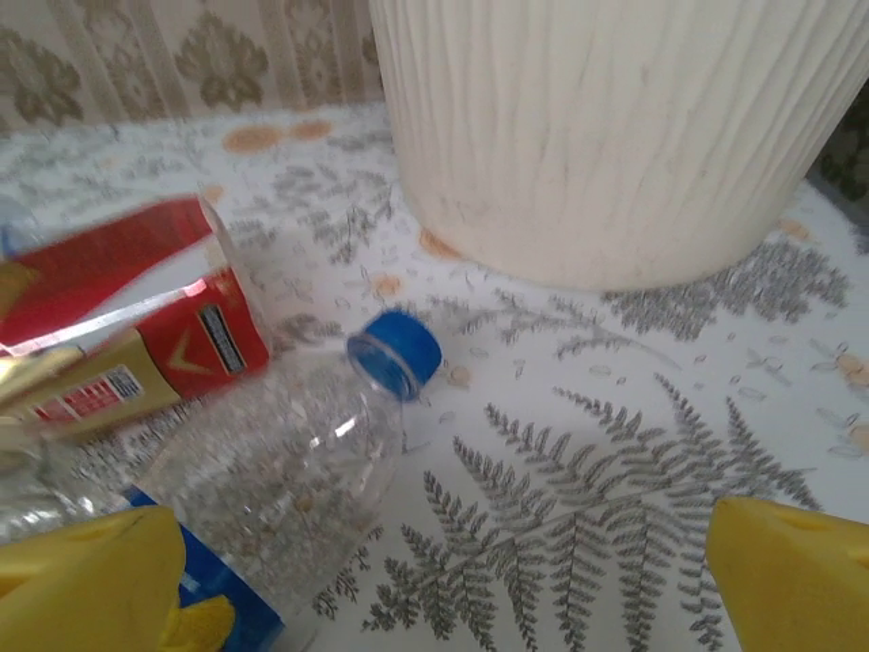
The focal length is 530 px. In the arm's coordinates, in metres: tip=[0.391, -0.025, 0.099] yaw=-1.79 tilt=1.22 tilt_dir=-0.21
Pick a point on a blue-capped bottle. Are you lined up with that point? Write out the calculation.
Blue-capped bottle: pixel (299, 462)
Going straight down, the gripper lands: below the image
Offset right in the image ~ -0.052 m
Offset up in the image ~ 0.056 m
Image right, in the arm's axes = (cos(yaw), sin(yaw)) = (cos(-1.79), sin(-1.79)) = (-0.217, -0.976)
Image up, in the arm's axes = (-sin(yaw), cos(yaw)) = (0.976, -0.217)
Move = offset right * image right + offset up * image up = -0.052 * (-0.217, -0.976) + 0.056 * (0.976, -0.217) = (0.066, 0.039) m
Goal = tip + move = (0.391, -0.025) + (0.066, 0.039) = (0.457, 0.014) m
Distance to move = sqrt(0.066**2 + 0.039**2) = 0.077 m
Lined up (within 0.02 m)? 0.077 >= 0.02, so no
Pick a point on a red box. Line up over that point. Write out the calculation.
Red box: pixel (122, 306)
Going straight down, the gripper lands: below the image
Offset right in the image ~ -0.104 m
Offset up in the image ~ 0.085 m
Image right, in the arm's axes = (cos(yaw), sin(yaw)) = (cos(-1.79), sin(-1.79)) = (-0.217, -0.976)
Image up, in the arm's axes = (-sin(yaw), cos(yaw)) = (0.976, -0.217)
Move = offset right * image right + offset up * image up = -0.104 * (-0.217, -0.976) + 0.085 * (0.976, -0.217) = (0.106, 0.083) m
Goal = tip + move = (0.391, -0.025) + (0.106, 0.083) = (0.497, 0.058) m
Distance to move = sqrt(0.106**2 + 0.083**2) = 0.135 m
Lined up before moving (within 0.02 m)? 0.135 >= 0.02, so no
